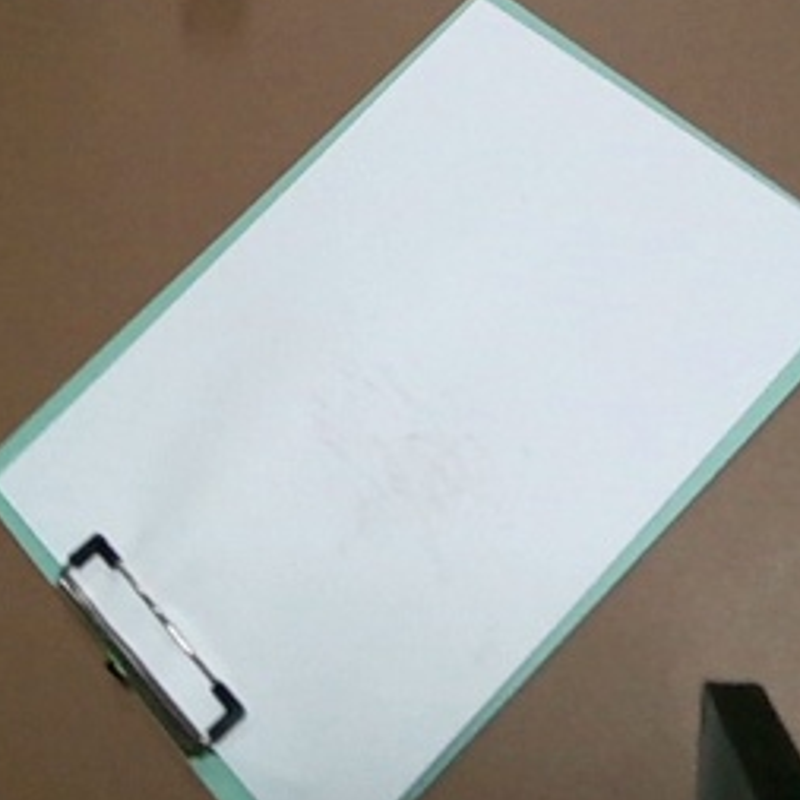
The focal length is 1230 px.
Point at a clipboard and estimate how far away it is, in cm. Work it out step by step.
Pixel: (343, 485)
Endpoints: (141, 696), (678, 117)
Apparent size = sqrt((678 - 141)^2 + (696 - 117)^2) = 790 px
Physical size ≈ 30.7 cm
Distance = focal length * physical size / apparent size = 1230 * 30.7 / 790 = 47.8 cm
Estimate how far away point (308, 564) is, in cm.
45.9
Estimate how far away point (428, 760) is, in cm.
42.0
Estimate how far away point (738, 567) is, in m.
0.43
